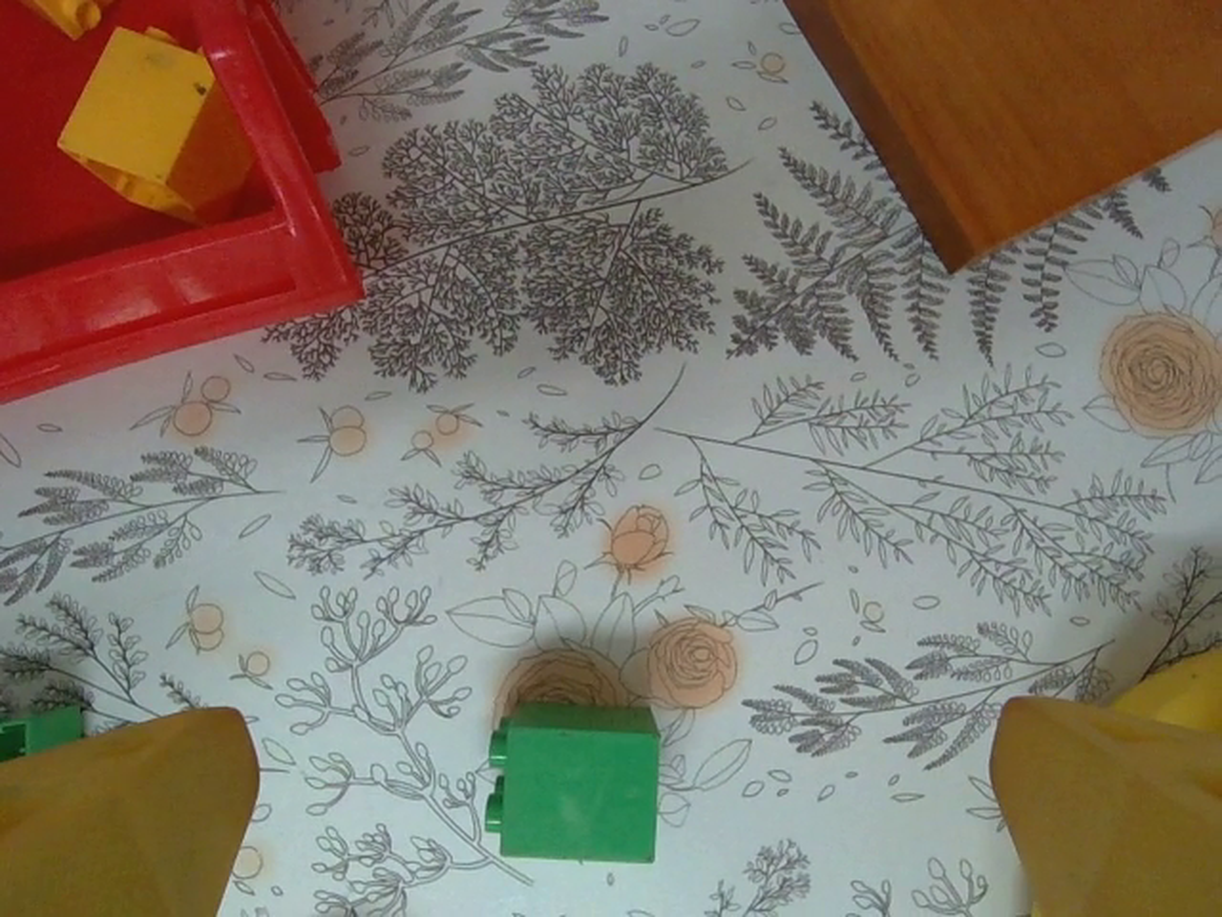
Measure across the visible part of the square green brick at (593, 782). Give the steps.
Actual size ≈ 4.0 cm
Edge pixels: (498, 779), (658, 785)
Size in pixels = sqrt((658 - 498)^2 + (785 - 779)^2) = 160 px
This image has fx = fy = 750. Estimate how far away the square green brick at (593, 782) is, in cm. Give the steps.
Depth = focal length * actual size / size in pixels = 750 * 4.0 / 160 = 18.8 cm
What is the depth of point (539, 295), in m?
0.23
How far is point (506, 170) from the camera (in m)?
0.24
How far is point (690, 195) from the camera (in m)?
0.24
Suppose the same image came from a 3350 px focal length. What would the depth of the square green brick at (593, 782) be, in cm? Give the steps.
Depth = focal length * actual size / size in pixels = 3350 * 4.0 / 160 = 83.8 cm
